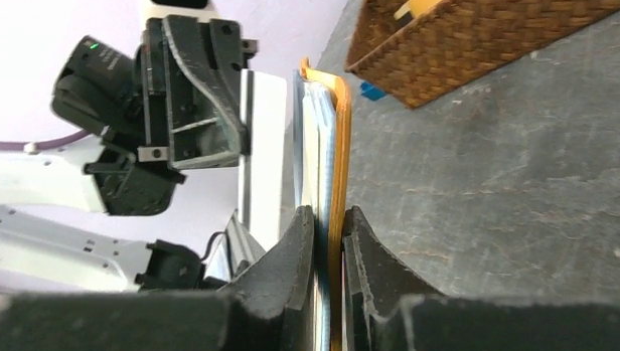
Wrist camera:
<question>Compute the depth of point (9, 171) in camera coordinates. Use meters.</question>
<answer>Roughly 0.404 meters.</answer>
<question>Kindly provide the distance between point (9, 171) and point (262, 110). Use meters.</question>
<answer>Around 0.315 meters, point to point.</answer>
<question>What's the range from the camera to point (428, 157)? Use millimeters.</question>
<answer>Its depth is about 366 millimeters.</answer>
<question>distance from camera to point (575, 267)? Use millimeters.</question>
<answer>Somewhere near 214 millimeters.</answer>
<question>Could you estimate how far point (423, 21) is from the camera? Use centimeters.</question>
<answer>I'd estimate 30.4 centimeters.</answer>
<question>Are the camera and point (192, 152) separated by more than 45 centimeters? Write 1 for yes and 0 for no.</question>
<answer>0</answer>
